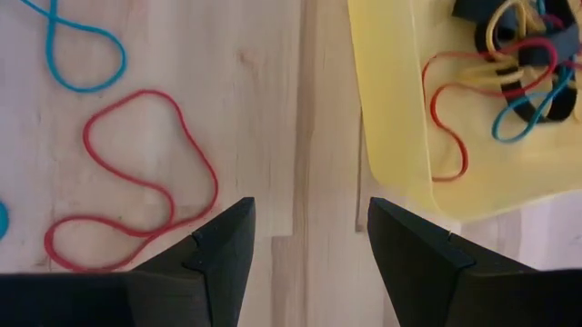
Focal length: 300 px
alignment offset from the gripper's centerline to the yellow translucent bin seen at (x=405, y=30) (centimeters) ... 4.2 right, 6.6 up
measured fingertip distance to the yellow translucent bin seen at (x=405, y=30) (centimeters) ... 9.4
